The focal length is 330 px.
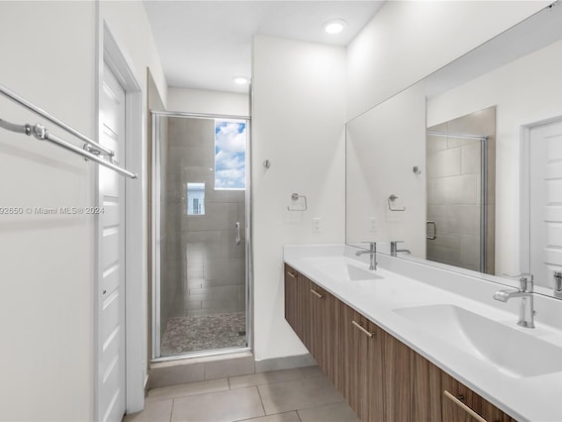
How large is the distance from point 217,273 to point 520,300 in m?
2.08

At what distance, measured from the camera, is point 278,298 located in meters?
2.59

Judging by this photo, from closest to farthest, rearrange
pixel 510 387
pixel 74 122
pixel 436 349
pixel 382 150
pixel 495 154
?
pixel 510 387 < pixel 436 349 < pixel 74 122 < pixel 495 154 < pixel 382 150

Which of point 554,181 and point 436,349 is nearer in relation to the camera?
point 436,349

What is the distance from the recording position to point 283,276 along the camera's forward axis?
8.49 ft

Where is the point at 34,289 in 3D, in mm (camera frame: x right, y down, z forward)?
(-623, 199, 856)

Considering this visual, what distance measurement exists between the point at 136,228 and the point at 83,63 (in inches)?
44.3

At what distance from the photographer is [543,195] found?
1171mm

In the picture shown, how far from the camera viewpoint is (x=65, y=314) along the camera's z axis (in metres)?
1.02

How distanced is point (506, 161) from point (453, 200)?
36 centimetres

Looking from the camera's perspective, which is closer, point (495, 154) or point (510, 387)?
point (510, 387)

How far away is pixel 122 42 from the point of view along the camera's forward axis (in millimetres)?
1608

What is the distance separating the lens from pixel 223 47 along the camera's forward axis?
2732mm

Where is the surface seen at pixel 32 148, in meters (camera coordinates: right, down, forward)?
(-0.62, -0.16, 0.84)

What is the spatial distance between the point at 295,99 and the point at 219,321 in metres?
1.89

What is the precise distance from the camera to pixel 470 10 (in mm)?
1518

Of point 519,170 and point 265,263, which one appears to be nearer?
point 519,170

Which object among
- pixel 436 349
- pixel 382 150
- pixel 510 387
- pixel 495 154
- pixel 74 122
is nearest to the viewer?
pixel 510 387

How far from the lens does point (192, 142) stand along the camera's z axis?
2616 mm

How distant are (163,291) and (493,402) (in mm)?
2329

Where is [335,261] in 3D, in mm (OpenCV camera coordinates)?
(419, 379, 2479)

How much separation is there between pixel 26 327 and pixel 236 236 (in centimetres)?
188

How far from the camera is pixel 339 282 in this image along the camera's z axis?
170 cm
